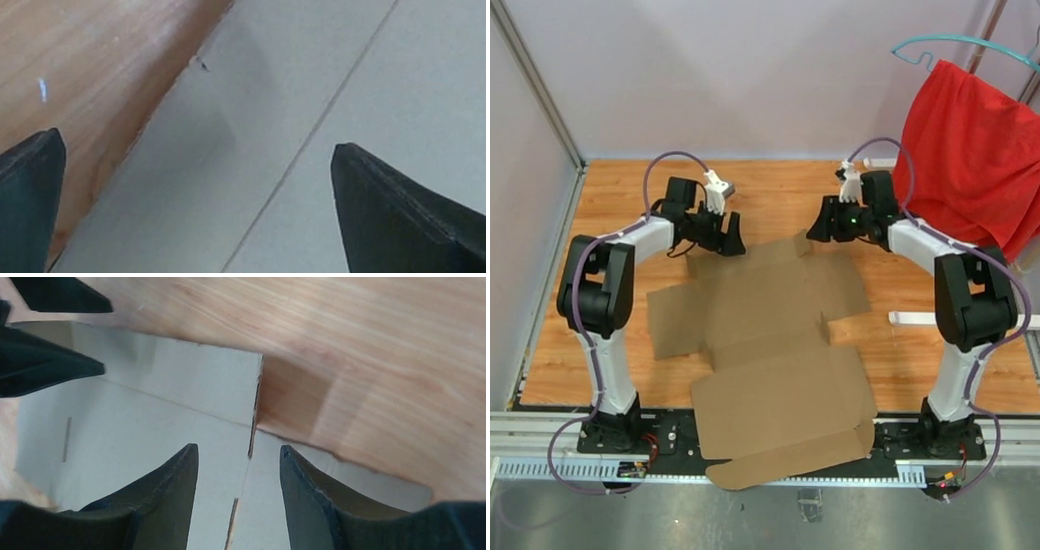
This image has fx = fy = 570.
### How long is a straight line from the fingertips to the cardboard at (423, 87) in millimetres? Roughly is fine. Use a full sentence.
The cardboard at (423, 87) lies roughly 113 mm from the fingertips.

